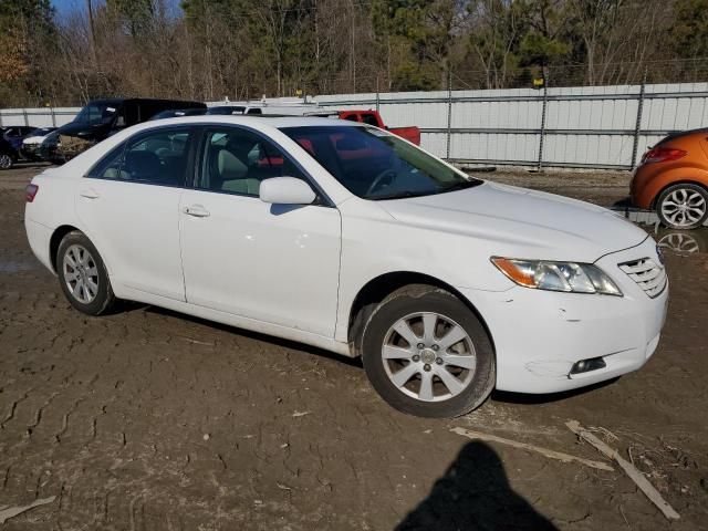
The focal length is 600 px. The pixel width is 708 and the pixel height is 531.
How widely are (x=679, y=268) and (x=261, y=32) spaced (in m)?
34.3

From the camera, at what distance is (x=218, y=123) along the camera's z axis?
411 cm

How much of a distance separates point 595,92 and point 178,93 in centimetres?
2986

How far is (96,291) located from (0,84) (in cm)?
4567

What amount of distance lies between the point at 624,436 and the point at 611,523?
76 centimetres

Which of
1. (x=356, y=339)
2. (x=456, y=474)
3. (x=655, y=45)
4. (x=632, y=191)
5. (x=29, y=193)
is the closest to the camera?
(x=456, y=474)

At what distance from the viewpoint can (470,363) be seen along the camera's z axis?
3.15 meters

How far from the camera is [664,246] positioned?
736 centimetres

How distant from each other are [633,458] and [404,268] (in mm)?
1469

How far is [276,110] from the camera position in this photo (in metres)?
8.80

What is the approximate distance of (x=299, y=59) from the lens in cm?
3538

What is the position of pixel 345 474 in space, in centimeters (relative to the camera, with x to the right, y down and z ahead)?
(-4, 99, 285)

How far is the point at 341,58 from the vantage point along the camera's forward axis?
36.1m

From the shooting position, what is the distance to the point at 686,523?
249cm

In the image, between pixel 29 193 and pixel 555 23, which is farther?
pixel 555 23

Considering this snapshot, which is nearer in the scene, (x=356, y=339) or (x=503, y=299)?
(x=503, y=299)

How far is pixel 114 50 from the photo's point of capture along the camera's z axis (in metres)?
41.7

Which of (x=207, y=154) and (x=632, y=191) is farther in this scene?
(x=632, y=191)

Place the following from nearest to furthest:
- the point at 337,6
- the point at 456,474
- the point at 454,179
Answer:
the point at 456,474
the point at 454,179
the point at 337,6

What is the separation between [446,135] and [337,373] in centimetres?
1630

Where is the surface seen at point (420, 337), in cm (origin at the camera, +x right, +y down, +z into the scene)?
(37, 40, 329)

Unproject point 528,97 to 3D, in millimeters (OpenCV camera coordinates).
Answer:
(5109, -4914, 17578)

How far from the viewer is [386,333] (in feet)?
10.9
